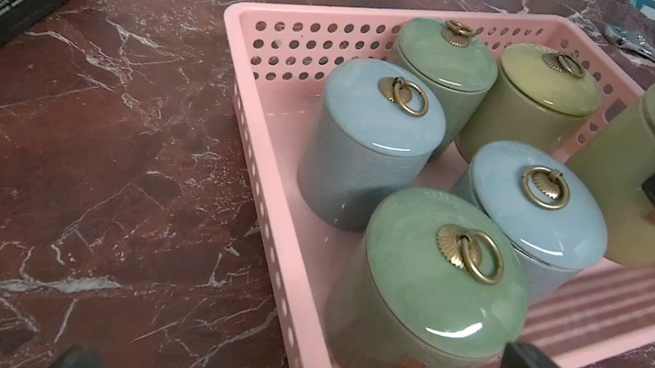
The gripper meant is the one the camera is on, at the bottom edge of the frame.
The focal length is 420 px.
> Align with the pink basket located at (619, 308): left or right?
right
> The yellow-green canister located at (544, 95) is on the left or the right of the end effector?
right
> Where does the green canister located at (427, 306) sit laterally compared with the fingertips? (in cm) Just the number. Positive means right.
+5.5
> I need the approach-axis distance from the fingertips to the pink basket. (in cm) Just the number.
15.4
> In this picture, how far from the camera is the green canister located at (427, 306)? (in cm) Just the number.
18.0
